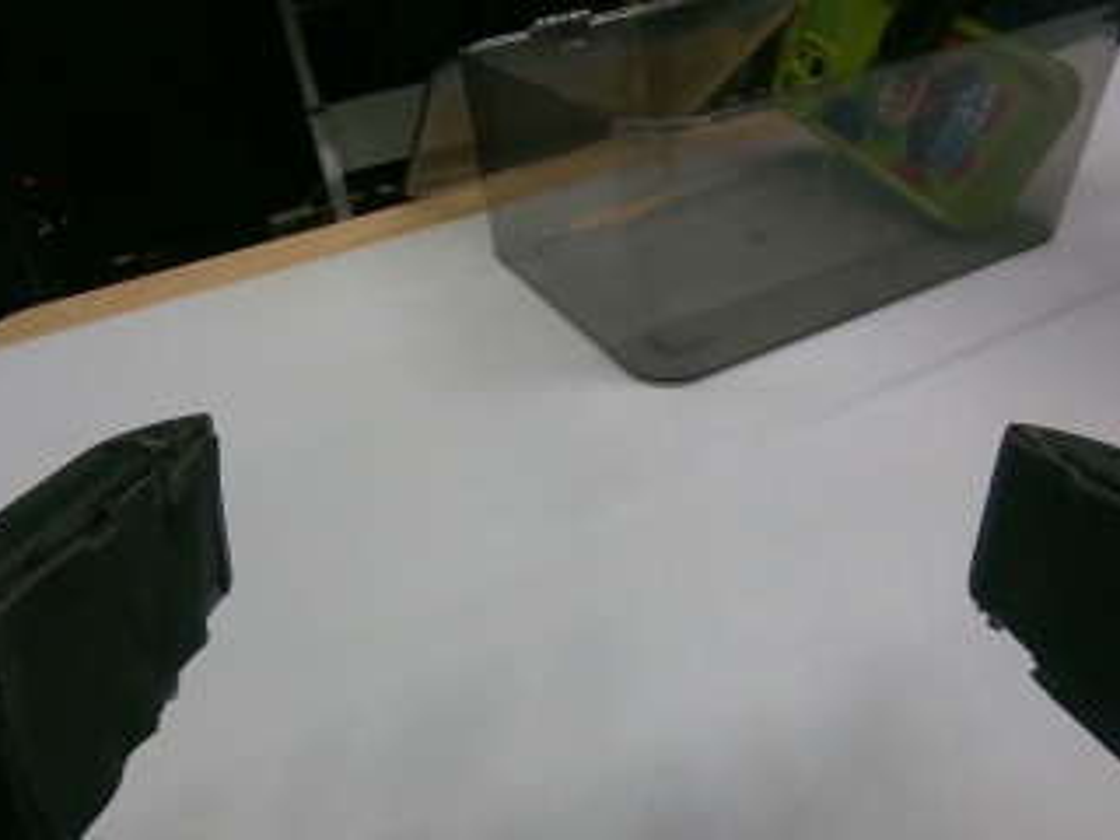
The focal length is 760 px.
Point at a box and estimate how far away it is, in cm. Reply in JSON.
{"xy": [761, 162], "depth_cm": 24.9}
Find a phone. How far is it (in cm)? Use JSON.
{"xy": [943, 103], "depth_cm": 26.9}
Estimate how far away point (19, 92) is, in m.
1.530
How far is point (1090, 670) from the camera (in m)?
0.073
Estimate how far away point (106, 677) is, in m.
0.066
